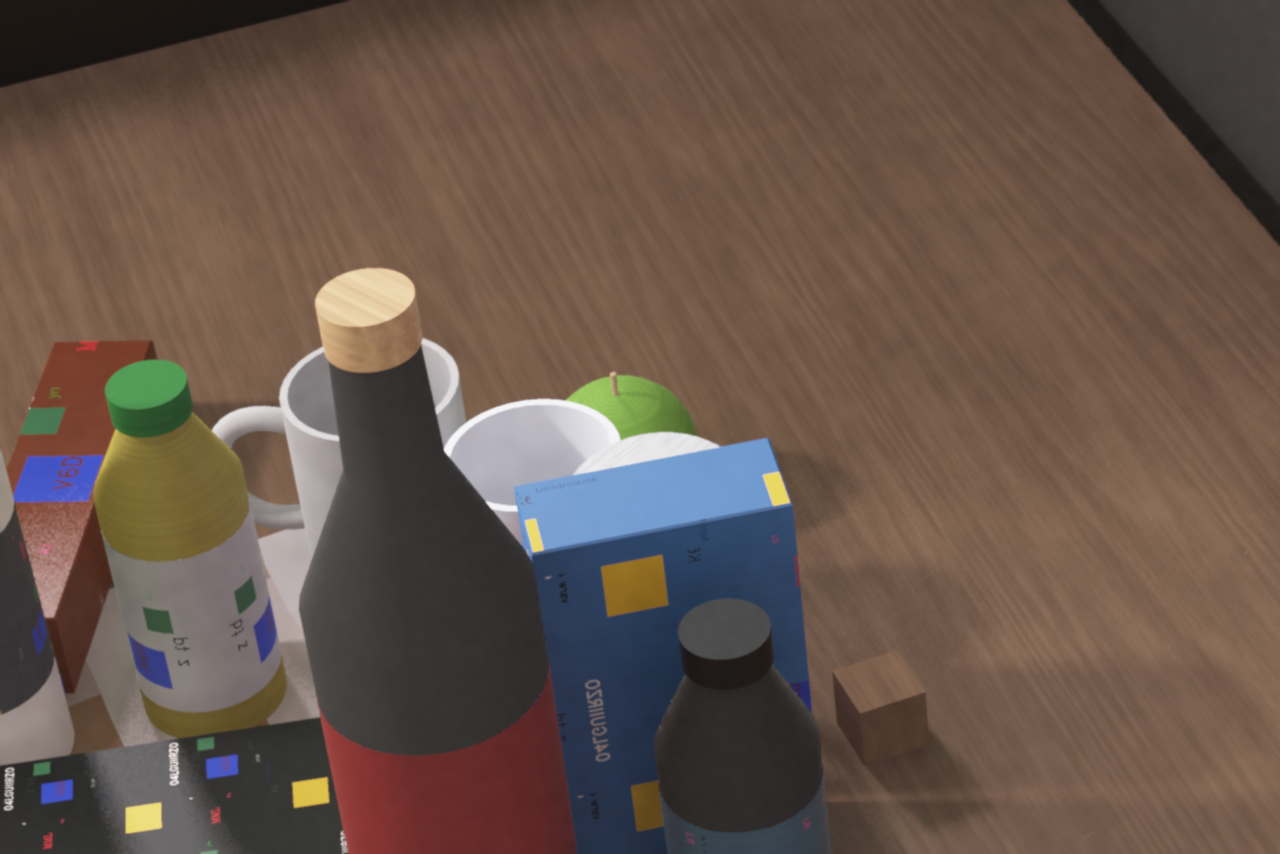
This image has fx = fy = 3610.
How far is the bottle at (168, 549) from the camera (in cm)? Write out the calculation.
True span ≈ 5.5 cm
Edge pixels: (109, 563), (255, 531)
Span in the image = sqrt((255 - 109)^2 + (563 - 531)^2) = 149 px
Depth = focal length * true span / span in the image = 3610 * 5.5 / 149 = 133.3 cm
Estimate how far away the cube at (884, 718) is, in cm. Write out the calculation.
True span ≈ 3.6 cm
Edge pixels: (866, 660), (896, 754)
Span in the image = sqrt((896 - 866)^2 + (754 - 660)^2) = 99 px
Depth = focal length * true span / span in the image = 3610 * 3.6 / 99 = 131.3 cm
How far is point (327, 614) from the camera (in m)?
1.126
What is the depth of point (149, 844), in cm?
129.4
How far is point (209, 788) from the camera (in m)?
1.314
